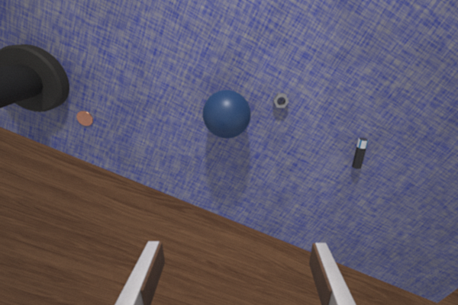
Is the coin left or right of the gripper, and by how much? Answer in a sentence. The TCP must translate sideways to align with the coin, by 23.8cm to the left.
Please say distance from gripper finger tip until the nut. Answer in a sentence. The separation between the fingertips and the nut measures 28.4cm.
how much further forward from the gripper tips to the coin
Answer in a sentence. In the pointing direction, the distance still to close between the jaws and the coin is 28.9cm.
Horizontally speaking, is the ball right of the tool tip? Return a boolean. False
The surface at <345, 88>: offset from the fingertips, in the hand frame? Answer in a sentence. Seen from the gripper's frame, the fingertips reach the surface at <345, 88> by moving 15.3cm to the right, 2.6cm up and 28.1cm forward.
